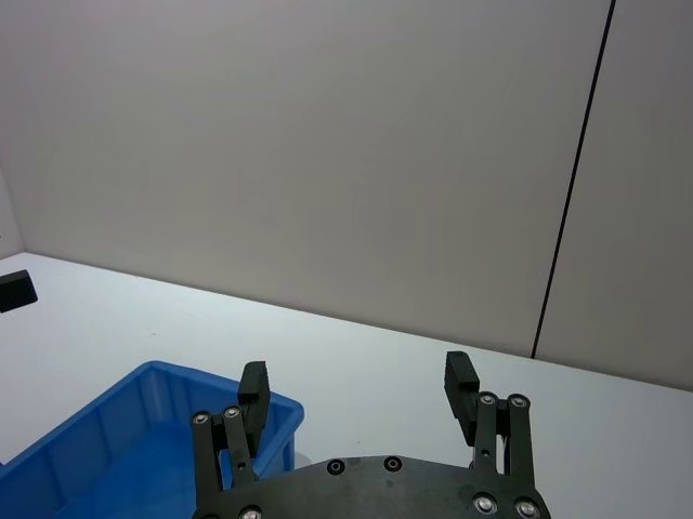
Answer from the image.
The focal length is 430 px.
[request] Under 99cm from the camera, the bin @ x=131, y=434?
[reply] Yes.
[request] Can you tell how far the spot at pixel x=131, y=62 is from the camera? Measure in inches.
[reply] Approx. 24.8in.
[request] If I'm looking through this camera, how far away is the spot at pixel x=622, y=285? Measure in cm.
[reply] Approx. 49.9cm.
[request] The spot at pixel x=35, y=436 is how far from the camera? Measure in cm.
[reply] Approx. 43.4cm.
